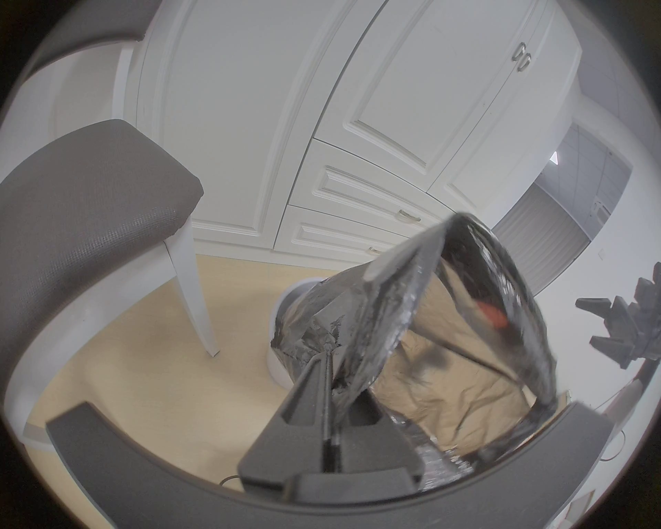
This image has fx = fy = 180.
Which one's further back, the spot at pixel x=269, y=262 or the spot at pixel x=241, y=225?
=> the spot at pixel x=269, y=262
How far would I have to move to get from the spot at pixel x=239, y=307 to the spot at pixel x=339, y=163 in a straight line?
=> 0.477 m
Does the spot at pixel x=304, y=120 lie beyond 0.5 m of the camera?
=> no
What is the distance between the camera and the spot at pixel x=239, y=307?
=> 0.481 m
